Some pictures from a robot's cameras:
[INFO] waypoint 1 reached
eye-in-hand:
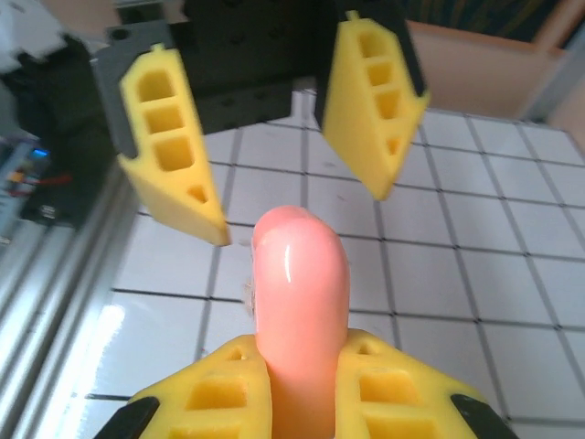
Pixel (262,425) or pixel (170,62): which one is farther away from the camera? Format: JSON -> {"value": "pixel (170,62)"}
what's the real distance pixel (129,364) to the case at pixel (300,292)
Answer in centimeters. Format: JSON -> {"value_cm": 31.8}
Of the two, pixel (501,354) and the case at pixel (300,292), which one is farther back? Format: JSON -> {"value": "pixel (501,354)"}
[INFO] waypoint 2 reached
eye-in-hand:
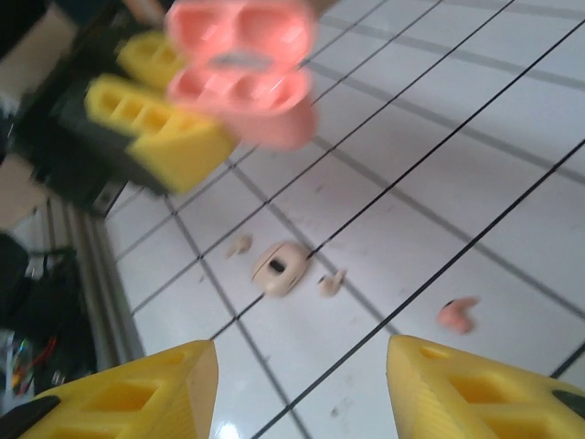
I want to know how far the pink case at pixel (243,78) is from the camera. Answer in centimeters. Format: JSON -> {"value_cm": 13.5}
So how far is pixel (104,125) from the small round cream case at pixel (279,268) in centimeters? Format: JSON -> {"value_cm": 21.6}
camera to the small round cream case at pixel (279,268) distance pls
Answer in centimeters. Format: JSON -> {"value_cm": 33.4}
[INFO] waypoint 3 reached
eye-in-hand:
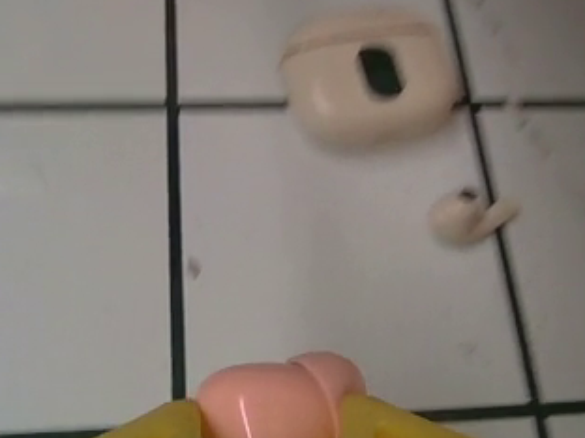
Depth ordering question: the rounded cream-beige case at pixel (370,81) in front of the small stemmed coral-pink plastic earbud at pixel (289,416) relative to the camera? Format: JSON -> {"value": false}
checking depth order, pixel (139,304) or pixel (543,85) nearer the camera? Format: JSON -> {"value": "pixel (139,304)"}
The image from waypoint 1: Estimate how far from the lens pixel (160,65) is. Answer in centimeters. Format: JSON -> {"value_cm": 11.4}
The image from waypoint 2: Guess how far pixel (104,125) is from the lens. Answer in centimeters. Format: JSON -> {"value_cm": 14.4}
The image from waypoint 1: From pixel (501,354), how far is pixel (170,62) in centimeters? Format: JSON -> {"value_cm": 42.5}
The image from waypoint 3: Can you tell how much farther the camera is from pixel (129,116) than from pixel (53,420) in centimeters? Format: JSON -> {"value_cm": 3.6}
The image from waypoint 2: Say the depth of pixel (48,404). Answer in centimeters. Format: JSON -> {"value_cm": 6.1}
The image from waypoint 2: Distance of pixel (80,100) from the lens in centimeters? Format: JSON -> {"value_cm": 15.0}
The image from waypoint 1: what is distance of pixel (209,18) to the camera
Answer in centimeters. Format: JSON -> {"value_cm": 13.3}
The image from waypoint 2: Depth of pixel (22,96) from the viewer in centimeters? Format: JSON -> {"value_cm": 16.4}
